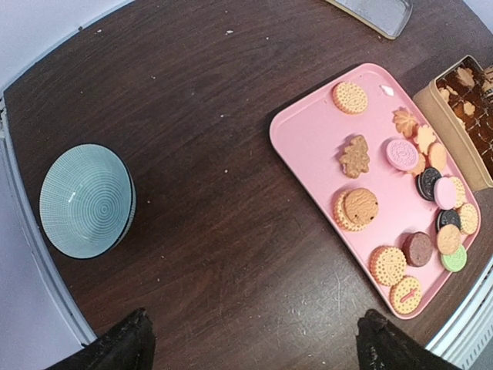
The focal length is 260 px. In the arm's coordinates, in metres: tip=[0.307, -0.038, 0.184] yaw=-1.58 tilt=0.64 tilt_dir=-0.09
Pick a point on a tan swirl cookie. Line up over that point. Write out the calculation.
Tan swirl cookie: pixel (350, 96)
Spot straight below the gripper: (245, 278)
Offset right in the picture ≈ 0.131 m
Offset up in the picture ≈ 0.218 m
Picture right, in the arm's axes = (cos(yaw), sin(yaw)) = (cos(-1.58), sin(-1.58)) = (-0.009, -1.000)
Picture up, in the arm's axes = (-sin(yaw), cos(yaw)) = (1.000, -0.009)
Move = offset right × picture right + offset up × picture up = 0.131 × (-0.009, -1.000) + 0.218 × (1.000, -0.009) = (0.217, -0.133) m
Goal = tip + move = (0.307, -0.038) + (0.217, -0.133) = (0.524, -0.171) m
Length of the move = √(0.217² + (-0.133)²) = 0.255 m
Lined up before moving (within 0.02 m)? 0.255 ≥ 0.02, so no
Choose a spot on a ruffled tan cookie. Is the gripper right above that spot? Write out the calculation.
Ruffled tan cookie: pixel (406, 122)
Spot straight below the gripper: (245, 278)
Offset right in the picture ≈ 0.218 m
Offset up in the picture ≈ 0.192 m
Picture right, in the arm's axes = (cos(yaw), sin(yaw)) = (cos(-1.58), sin(-1.58)) = (-0.009, -1.000)
Picture up, in the arm's axes = (-sin(yaw), cos(yaw)) = (1.000, -0.009)
Move = offset right × picture right + offset up × picture up = 0.218 × (-0.009, -1.000) + 0.192 × (1.000, -0.009) = (0.190, -0.220) m
Goal = tip + move = (0.307, -0.038) + (0.190, -0.220) = (0.497, -0.258) m
Length of the move = √(0.190² + (-0.220)²) = 0.291 m
Lined up (within 0.02 m)? 0.291 ≥ 0.02, so no
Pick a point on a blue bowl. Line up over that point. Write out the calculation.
Blue bowl: pixel (88, 198)
Spot straight below the gripper: (245, 278)
Offset right in the picture ≈ -0.171 m
Offset up in the picture ≈ 0.075 m
Picture right, in the arm's axes = (cos(yaw), sin(yaw)) = (cos(-1.58), sin(-1.58)) = (-0.009, -1.000)
Picture up, in the arm's axes = (-sin(yaw), cos(yaw)) = (1.000, -0.009)
Move = offset right × picture right + offset up × picture up = -0.171 × (-0.009, -1.000) + 0.075 × (1.000, -0.009) = (0.077, 0.170) m
Goal = tip + move = (0.307, -0.038) + (0.077, 0.170) = (0.384, 0.132) m
Length of the move = √(0.077² + 0.170²) = 0.187 m
Lined up before moving (within 0.02 m)? 0.187 ≥ 0.02, so no
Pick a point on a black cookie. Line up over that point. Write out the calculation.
Black cookie: pixel (447, 217)
Spot straight below the gripper: (245, 278)
Offset right in the picture ≈ 0.272 m
Offset up in the picture ≈ 0.061 m
Picture right, in the arm's axes = (cos(yaw), sin(yaw)) = (cos(-1.58), sin(-1.58)) = (-0.009, -1.000)
Picture up, in the arm's axes = (-sin(yaw), cos(yaw)) = (1.000, -0.009)
Move = offset right × picture right + offset up × picture up = 0.272 × (-0.009, -1.000) + 0.061 × (1.000, -0.009) = (0.059, -0.273) m
Goal = tip + move = (0.307, -0.038) + (0.059, -0.273) = (0.366, -0.311) m
Length of the move = √(0.059² + (-0.273)²) = 0.279 m
Lined up before moving (within 0.02 m)? 0.279 ≥ 0.02, so no
